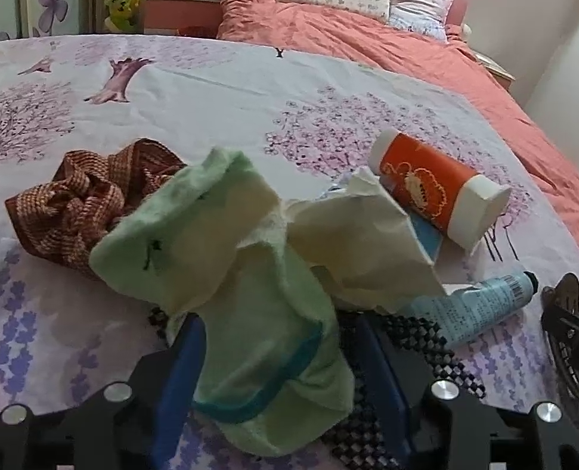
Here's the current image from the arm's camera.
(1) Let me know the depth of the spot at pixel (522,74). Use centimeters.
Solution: 240.7 cm.
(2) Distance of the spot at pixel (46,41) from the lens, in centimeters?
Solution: 31.5 cm.
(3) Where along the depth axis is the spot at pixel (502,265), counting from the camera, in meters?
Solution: 0.225 m.
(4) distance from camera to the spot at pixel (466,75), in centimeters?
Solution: 149.3 cm.
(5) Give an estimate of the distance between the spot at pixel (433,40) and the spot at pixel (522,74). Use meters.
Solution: 1.314 m.
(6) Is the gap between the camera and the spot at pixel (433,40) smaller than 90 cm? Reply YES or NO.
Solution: NO.
